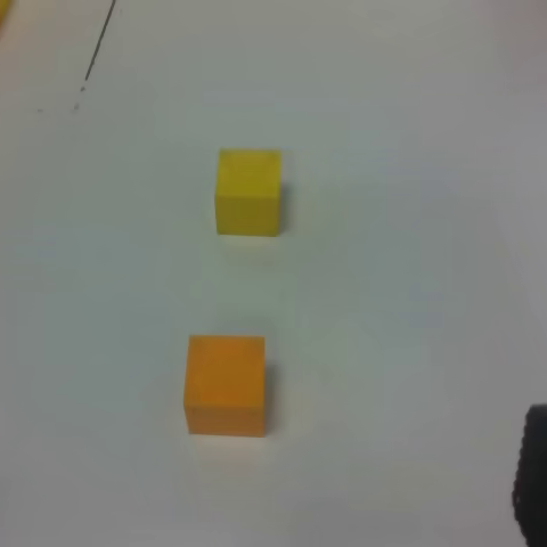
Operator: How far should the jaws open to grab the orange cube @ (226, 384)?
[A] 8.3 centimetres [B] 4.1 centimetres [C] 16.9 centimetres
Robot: [B]
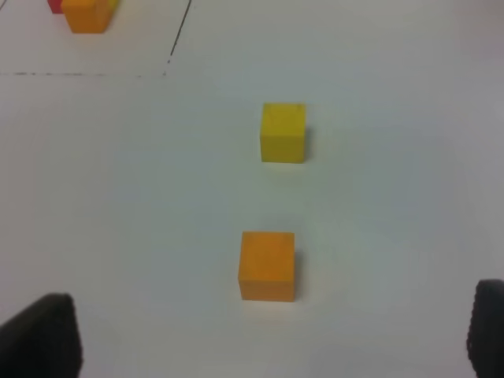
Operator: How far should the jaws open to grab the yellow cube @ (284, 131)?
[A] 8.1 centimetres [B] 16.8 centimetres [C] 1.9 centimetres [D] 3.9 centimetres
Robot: [D]
